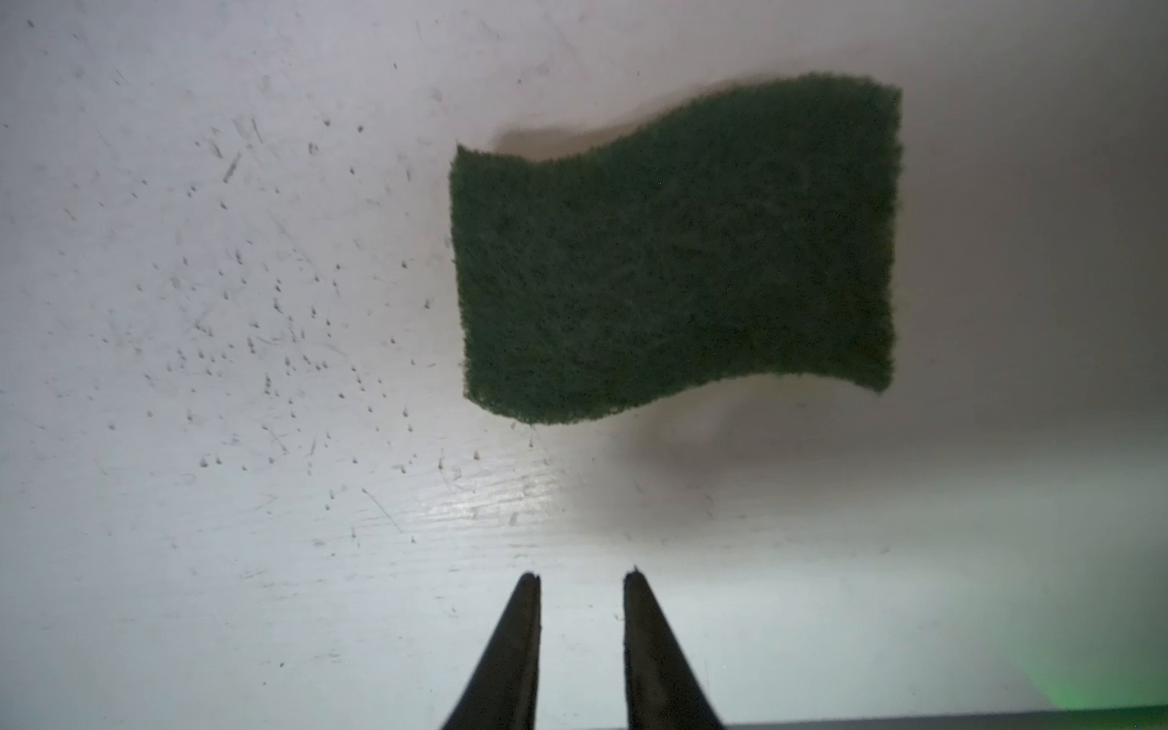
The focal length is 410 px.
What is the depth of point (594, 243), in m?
0.10
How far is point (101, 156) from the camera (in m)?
0.15
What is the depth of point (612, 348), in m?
0.11
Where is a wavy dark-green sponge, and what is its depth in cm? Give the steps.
Position in the image: (675, 260)
Endpoints: (457, 271), (893, 228)
Span in pixels = sqrt((893 - 457)^2 + (271 - 228)^2) = 438 px
Real span ≈ 10.7 cm
Distance from the camera = focal length * real span / span in pixels = 410 * 10.7 / 438 = 10.0 cm
